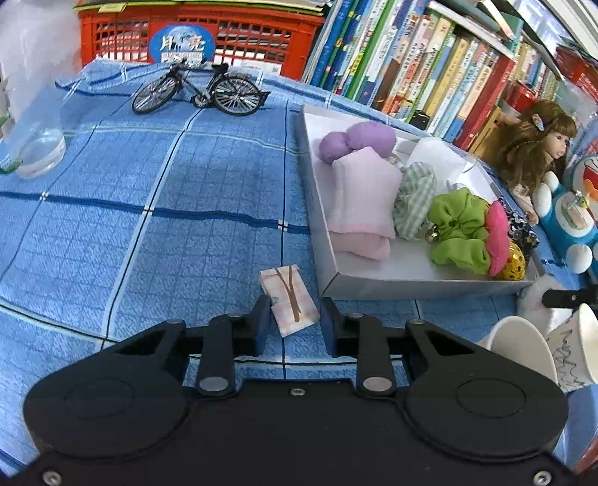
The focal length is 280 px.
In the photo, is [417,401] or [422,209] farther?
[422,209]

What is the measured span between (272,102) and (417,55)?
0.27 m

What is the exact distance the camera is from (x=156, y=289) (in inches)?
6.26

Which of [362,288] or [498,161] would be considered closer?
[362,288]

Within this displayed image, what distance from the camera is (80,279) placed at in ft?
0.47

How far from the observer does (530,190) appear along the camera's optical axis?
0.39 meters

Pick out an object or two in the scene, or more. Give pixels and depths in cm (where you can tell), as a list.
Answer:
- model bicycle (199,94): 30.5 cm
- white box (373,286): 17.6 cm
- packed bookshelf (410,56): 37.1 cm
- red crate (197,34): 30.2 cm
- small folded pink cloth (289,298): 16.5 cm
- doll (538,141)

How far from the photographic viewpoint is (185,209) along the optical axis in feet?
0.68

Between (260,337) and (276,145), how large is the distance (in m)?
0.23

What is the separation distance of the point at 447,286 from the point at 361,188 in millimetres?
101

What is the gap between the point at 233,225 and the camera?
0.20 meters

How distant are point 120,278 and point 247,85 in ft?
0.99

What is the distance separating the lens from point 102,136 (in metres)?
0.23

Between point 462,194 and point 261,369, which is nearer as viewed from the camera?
point 261,369

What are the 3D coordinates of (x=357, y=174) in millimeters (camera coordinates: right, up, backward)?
(43, 44, -193)

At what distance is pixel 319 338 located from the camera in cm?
16.8

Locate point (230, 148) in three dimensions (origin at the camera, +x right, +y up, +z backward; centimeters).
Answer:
(-6.6, 8.5, -26.1)

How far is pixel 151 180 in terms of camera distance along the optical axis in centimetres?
21.3
